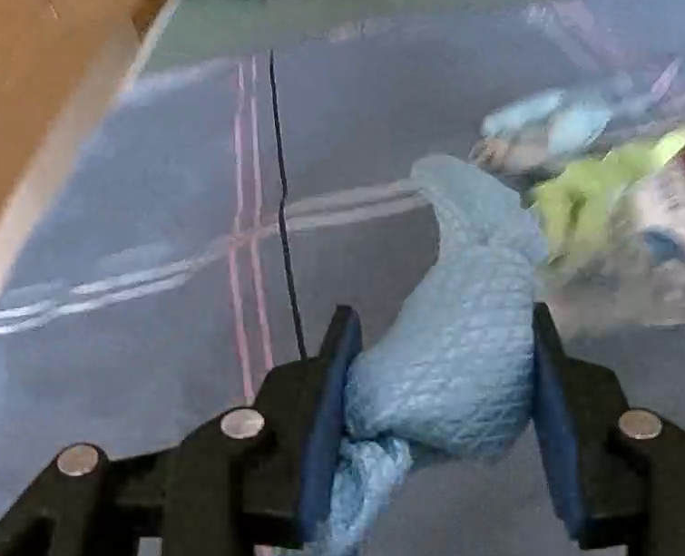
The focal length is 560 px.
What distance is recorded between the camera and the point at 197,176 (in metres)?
0.441

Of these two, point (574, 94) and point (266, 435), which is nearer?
point (266, 435)

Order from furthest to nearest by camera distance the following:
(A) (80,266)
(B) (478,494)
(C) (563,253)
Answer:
1. (A) (80,266)
2. (C) (563,253)
3. (B) (478,494)

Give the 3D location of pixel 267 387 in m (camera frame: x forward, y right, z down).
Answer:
(0.099, -0.014, 0.020)

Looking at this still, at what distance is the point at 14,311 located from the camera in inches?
15.05

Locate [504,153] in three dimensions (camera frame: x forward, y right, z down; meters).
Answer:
(0.358, 0.109, -0.083)

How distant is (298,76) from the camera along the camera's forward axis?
1.688ft

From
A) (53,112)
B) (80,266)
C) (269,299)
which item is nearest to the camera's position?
(269,299)

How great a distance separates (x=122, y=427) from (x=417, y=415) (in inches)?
10.08

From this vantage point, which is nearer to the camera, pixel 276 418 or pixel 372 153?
pixel 276 418

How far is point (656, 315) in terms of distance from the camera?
273 mm

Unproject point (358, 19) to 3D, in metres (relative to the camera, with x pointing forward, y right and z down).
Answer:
(0.584, 0.012, -0.290)

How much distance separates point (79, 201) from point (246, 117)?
17.1cm

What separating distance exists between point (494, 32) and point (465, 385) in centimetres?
50.4

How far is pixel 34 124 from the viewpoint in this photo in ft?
1.551

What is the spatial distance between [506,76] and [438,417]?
422 mm

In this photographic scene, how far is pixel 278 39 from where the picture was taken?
0.587 m

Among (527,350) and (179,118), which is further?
(179,118)

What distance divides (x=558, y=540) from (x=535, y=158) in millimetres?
233

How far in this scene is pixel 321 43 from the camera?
0.553m

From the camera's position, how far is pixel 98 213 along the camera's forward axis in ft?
1.439

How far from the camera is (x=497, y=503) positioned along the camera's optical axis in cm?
23.5

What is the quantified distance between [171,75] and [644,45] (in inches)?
20.04
